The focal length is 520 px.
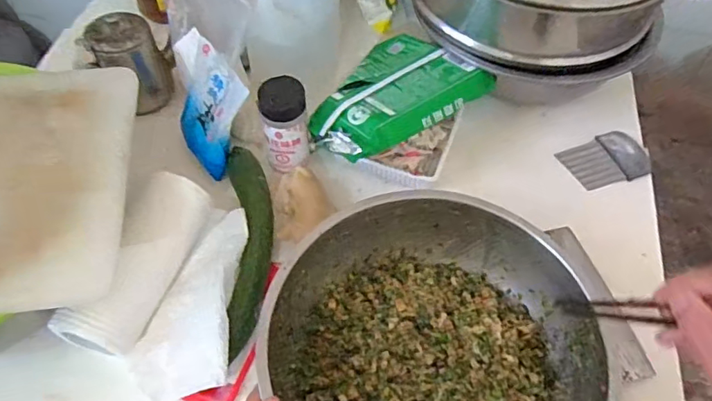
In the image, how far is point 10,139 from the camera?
53.6cm

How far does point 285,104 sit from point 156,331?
28.5 cm

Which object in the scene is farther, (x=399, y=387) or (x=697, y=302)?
(x=399, y=387)

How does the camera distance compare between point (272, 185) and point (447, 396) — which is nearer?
point (447, 396)

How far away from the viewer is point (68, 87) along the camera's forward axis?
1.875 feet

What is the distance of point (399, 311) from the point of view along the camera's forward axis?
53.6cm

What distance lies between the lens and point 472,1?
0.670m

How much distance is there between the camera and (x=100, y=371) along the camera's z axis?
531 mm

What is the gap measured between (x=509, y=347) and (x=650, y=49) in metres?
0.493

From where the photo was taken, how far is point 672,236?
0.821m

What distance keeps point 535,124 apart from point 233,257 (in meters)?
0.466

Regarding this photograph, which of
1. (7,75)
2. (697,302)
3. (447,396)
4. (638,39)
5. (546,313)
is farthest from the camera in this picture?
(638,39)

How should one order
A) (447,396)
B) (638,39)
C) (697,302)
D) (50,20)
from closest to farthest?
(697,302) < (447,396) < (638,39) < (50,20)

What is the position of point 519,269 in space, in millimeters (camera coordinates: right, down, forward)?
(175, 74, 561)

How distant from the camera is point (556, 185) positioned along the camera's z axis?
0.696 m

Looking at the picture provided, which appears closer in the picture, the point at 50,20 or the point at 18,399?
the point at 18,399

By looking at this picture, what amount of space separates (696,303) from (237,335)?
1.332ft

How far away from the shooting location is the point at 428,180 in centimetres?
65.3

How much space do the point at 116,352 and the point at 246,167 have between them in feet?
0.806

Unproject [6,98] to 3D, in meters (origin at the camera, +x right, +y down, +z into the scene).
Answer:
(-0.381, -0.111, 0.572)

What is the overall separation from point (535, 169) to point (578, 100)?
13.5 cm

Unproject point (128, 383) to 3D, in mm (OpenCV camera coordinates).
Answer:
(-226, 182, 522)

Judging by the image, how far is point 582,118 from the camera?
750mm
